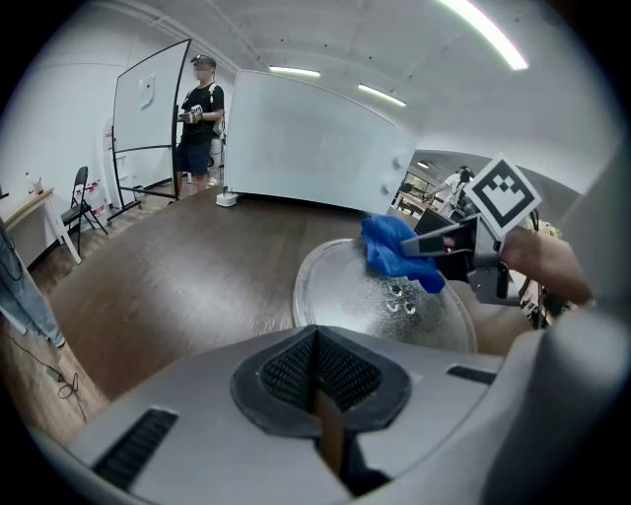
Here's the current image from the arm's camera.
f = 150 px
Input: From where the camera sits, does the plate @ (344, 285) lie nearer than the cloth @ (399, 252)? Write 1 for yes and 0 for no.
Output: 1
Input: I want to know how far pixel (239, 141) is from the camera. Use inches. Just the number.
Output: 8.9
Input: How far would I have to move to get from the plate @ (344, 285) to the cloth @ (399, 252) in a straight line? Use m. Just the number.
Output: 0.116
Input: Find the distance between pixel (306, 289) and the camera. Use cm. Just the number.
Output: 14.8
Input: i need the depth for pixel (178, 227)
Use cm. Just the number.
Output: 18.1
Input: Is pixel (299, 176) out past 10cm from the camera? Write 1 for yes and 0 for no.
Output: 1
